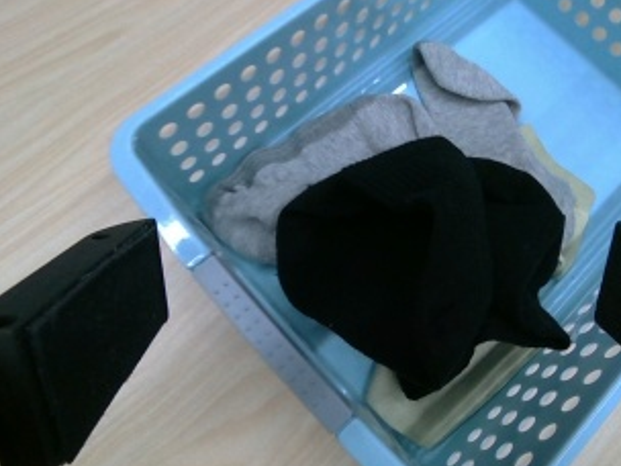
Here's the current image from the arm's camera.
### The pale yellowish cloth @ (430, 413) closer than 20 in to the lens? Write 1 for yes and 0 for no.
1

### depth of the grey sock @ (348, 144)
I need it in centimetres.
26.6 cm.

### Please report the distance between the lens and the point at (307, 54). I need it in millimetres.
231 mm.

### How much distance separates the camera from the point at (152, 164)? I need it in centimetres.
20.4 cm.

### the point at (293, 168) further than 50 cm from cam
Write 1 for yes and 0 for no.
0

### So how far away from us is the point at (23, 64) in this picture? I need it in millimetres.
291 mm.

